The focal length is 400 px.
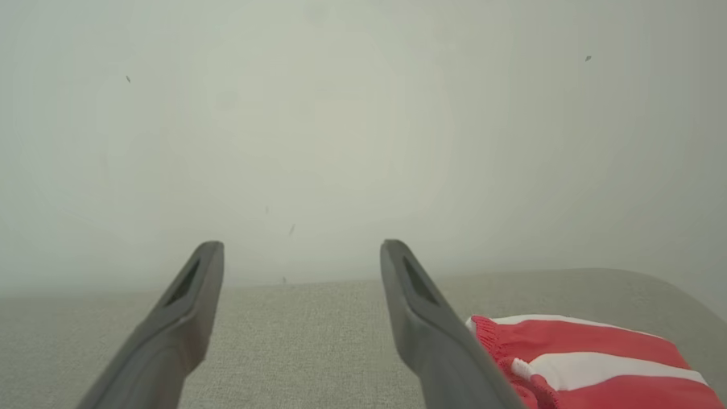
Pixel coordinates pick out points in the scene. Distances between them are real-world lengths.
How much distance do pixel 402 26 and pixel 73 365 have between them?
1.590 ft

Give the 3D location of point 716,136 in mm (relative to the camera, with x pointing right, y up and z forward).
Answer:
(419, 81, 507)

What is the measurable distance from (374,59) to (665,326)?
0.387 metres

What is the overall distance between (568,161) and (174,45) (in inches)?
19.97

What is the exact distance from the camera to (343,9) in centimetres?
44.5

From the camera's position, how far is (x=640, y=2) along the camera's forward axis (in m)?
0.447

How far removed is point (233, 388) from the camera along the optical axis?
0.302 meters

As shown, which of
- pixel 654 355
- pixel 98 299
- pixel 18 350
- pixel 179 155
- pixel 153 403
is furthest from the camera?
pixel 179 155

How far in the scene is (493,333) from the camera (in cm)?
29.3

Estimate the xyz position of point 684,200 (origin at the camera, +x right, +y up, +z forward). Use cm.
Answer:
(40.7, 0.5, 54.2)

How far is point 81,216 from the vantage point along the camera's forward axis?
0.554m

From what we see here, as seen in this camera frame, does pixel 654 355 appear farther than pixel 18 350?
No

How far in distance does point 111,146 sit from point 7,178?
0.647ft

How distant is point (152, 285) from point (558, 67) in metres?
0.647

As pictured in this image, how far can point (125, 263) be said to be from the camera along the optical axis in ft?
1.932

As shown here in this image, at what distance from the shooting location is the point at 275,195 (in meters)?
0.540

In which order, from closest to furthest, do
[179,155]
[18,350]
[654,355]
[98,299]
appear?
[654,355] → [18,350] → [98,299] → [179,155]

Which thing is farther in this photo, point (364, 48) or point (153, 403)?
point (364, 48)

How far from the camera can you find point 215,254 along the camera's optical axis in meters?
0.094

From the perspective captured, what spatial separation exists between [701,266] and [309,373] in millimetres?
574

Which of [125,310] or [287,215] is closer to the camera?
[125,310]

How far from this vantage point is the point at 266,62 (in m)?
0.467

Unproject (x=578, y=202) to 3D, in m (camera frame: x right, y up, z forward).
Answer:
(0.275, 0.003, 0.544)
